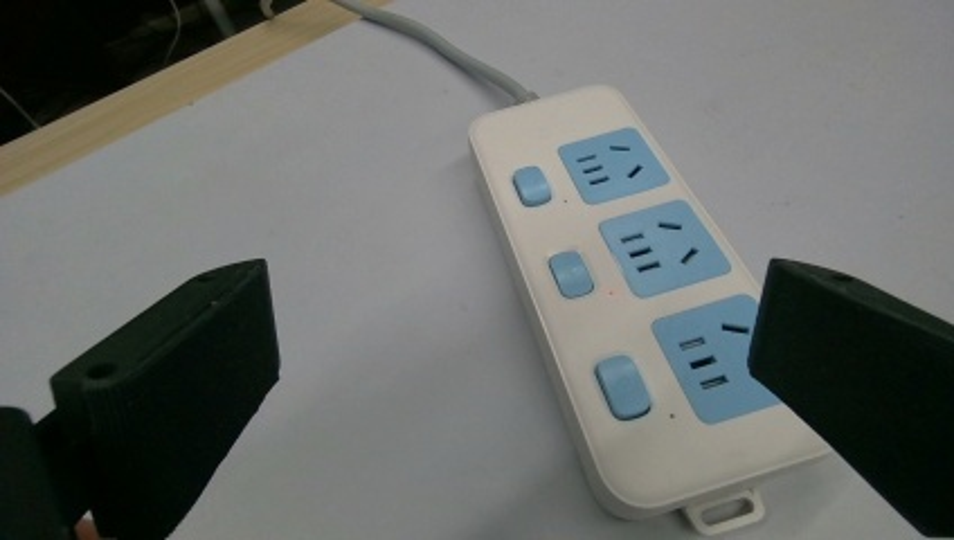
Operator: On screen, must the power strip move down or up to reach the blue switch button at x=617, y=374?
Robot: down
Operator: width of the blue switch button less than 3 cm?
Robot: yes
